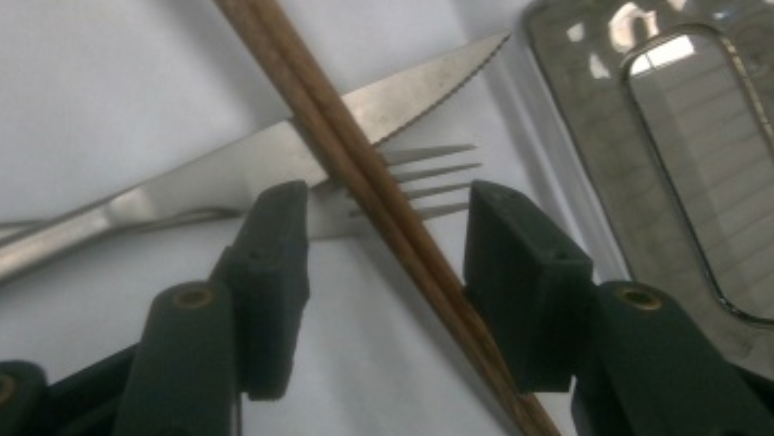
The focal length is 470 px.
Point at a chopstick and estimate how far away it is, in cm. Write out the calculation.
Pixel: (428, 262)
Opposite edges: (351, 192), (385, 169)
Size in the image = √((385 − 351)² + (192 − 169)²) = 41 px
Real size ≈ 1.2 cm
Depth = focal length × real size ÷ size in the image = 470 × 1.2 ÷ 41 = 13.8 cm
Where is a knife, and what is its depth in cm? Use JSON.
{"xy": [212, 186], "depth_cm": 12.6}
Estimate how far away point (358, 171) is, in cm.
13.3
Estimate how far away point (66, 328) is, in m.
0.126
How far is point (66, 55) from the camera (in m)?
0.134
